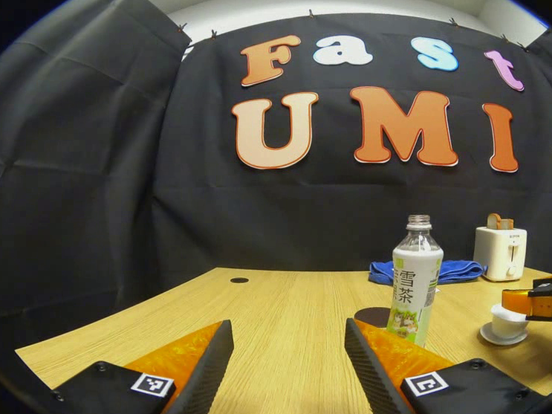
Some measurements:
> From where this photo was taken, how far away is the spot at (444,156)? I need it in cm. Leave out the unit.
66.6
> From where this photo was taken, how far away is the spot at (195,358)? I need it in cm. Leave out the unit.
8.8
> From where this photo was taken, how far away is the spot at (320,256)? I need it in cm. Leave out the unit.
76.2
> From where this photo was taken, how far away is the spot at (353,178)? I need it in cm. Leave out the unit.
74.4
> From where this photo was taken, how far away is the spot at (150,146)? I need it in cm. Leave out the unit.
83.8
> From where this photo was taken, how far away is the spot at (124,314)? I need it in cm. Leave out the unit.
35.4
